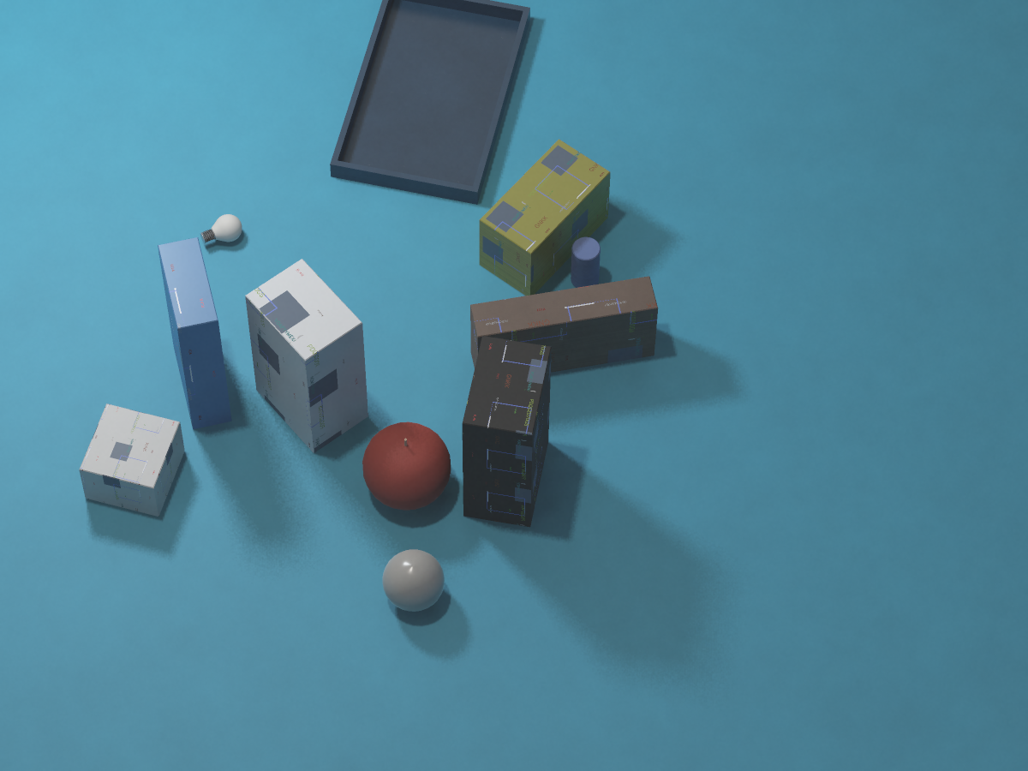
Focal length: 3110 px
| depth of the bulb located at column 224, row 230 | 3.05 m |
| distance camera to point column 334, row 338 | 2.82 m |
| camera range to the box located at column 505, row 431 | 2.77 m |
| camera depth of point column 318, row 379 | 2.85 m |
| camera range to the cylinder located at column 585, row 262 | 3.00 m |
